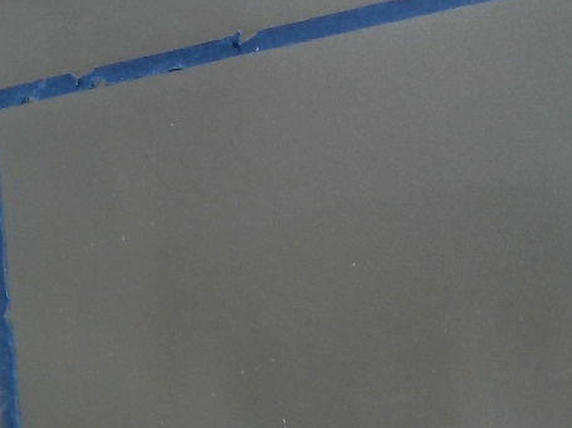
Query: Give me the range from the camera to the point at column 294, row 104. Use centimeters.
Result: 25.7 cm.
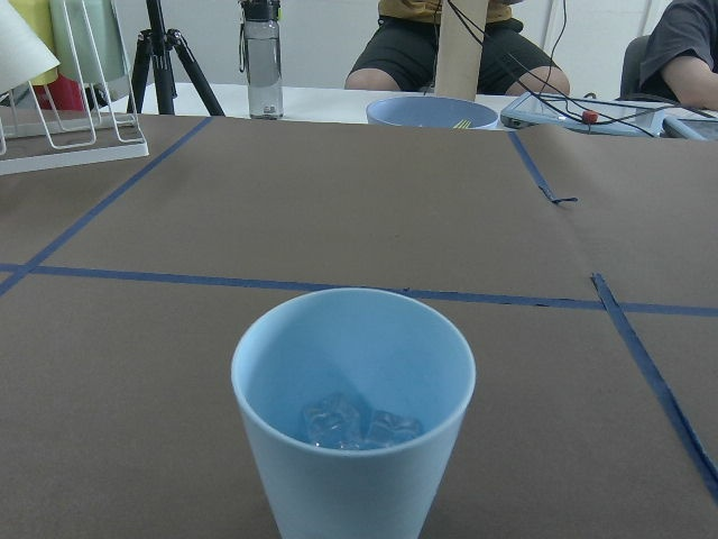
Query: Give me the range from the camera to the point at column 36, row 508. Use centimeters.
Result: 21.3 cm.
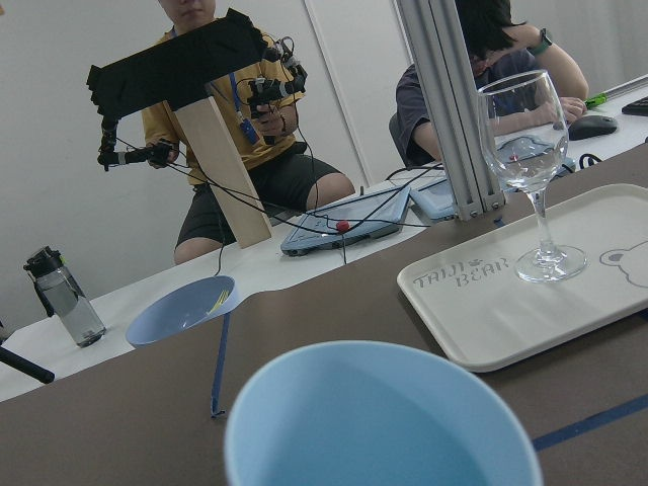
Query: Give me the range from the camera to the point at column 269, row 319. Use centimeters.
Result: 62.7 cm.
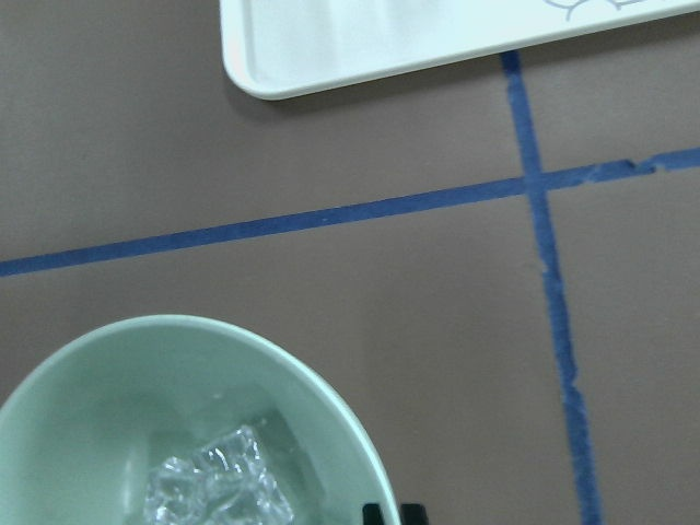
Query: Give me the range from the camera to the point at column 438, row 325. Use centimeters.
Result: 26.6 cm.
